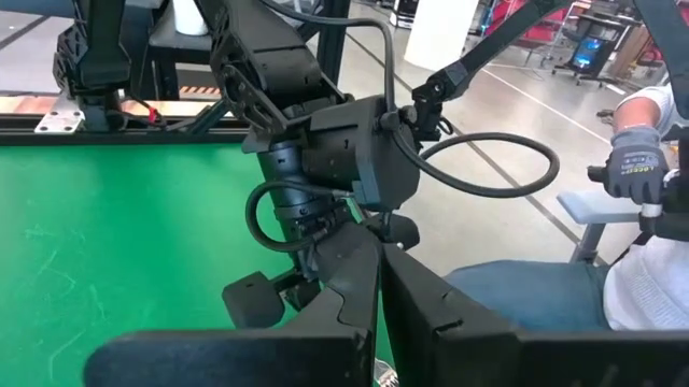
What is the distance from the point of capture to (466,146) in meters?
2.716

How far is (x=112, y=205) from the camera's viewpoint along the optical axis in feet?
1.456

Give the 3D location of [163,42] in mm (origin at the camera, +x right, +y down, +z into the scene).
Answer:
(-443, -371, 830)

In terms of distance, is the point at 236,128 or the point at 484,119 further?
the point at 484,119

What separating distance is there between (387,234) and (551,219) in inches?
85.31

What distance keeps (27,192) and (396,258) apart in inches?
21.34

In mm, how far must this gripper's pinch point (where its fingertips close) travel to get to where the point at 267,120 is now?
161

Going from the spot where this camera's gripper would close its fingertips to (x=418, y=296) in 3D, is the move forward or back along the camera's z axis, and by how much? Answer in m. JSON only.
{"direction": "back", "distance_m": 0.039}

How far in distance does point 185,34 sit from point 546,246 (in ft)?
6.298

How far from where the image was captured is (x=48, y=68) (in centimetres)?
256.6

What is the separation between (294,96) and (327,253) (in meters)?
0.120

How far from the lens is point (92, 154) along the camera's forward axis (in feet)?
1.708

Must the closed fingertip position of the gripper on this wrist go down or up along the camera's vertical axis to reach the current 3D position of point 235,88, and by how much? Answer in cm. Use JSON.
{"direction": "up", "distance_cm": 9.6}

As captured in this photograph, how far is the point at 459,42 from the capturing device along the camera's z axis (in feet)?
12.488

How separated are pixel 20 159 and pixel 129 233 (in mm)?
231

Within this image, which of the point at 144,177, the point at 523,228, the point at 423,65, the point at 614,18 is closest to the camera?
the point at 144,177

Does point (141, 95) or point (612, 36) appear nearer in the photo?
point (141, 95)

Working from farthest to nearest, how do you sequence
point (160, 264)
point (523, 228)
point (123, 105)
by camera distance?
point (523, 228) → point (123, 105) → point (160, 264)

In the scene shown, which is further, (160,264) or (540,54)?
(540,54)

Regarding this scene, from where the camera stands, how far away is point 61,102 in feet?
1.919

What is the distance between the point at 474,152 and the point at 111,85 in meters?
2.517

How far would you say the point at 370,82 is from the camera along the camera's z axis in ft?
11.066

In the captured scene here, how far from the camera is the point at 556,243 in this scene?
1922mm

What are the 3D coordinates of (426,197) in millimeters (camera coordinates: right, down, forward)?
(467, 2, 2057)

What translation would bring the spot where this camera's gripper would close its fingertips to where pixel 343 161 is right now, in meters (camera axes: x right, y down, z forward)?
(-0.012, -0.041, 0.109)

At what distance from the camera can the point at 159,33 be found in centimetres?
85.0

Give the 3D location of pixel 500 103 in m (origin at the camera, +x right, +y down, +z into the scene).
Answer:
(1.613, -0.987, 3.672)
